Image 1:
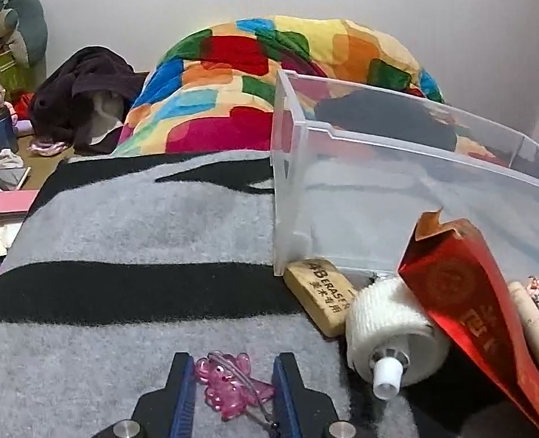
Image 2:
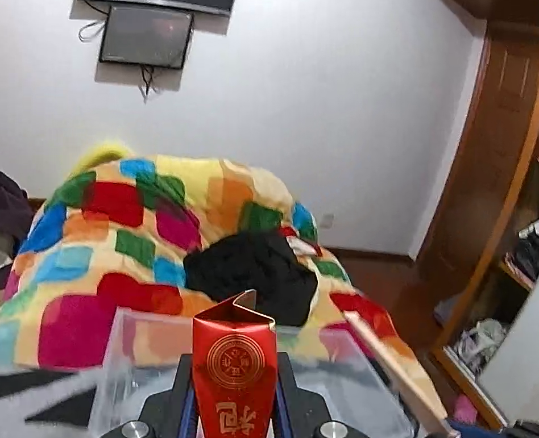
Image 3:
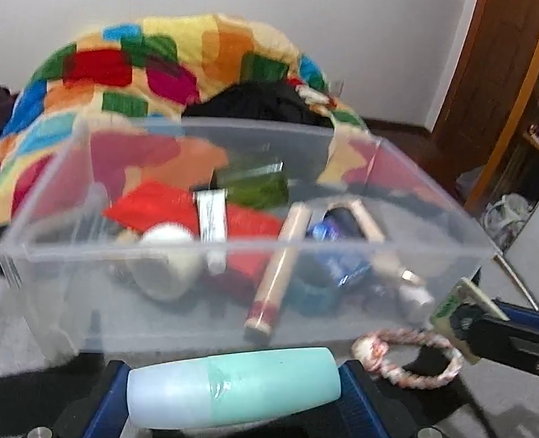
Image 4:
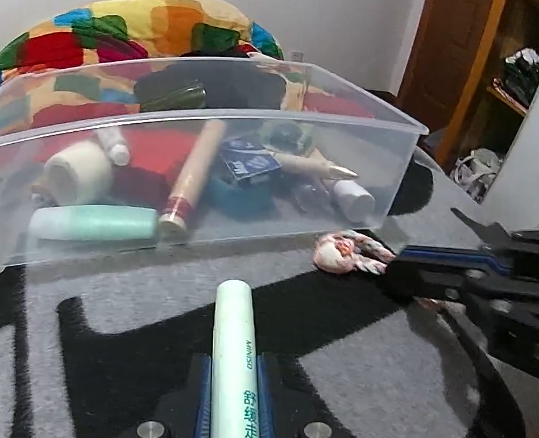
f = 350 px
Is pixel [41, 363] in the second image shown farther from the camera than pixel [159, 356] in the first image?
yep
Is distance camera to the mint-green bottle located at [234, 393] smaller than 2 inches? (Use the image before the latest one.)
nope
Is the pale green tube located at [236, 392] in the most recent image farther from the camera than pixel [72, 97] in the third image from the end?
nope
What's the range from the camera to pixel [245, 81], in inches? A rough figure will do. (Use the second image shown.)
67
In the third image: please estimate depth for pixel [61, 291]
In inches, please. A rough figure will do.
5
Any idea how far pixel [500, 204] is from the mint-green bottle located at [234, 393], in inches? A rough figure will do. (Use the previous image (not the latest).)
66
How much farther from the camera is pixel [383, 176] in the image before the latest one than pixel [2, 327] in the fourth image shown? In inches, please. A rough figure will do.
7
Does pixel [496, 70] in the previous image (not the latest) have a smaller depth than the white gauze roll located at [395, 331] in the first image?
nope
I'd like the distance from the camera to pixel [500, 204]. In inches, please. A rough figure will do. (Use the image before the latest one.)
53
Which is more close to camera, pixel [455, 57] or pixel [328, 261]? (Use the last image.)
pixel [328, 261]
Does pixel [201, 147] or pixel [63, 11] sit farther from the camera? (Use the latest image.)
pixel [63, 11]
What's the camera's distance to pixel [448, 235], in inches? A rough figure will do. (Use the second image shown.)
88
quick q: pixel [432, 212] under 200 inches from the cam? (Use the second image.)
yep
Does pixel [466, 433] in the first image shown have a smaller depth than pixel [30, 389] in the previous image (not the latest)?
yep
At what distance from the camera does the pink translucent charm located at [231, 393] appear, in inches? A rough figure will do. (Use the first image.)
4
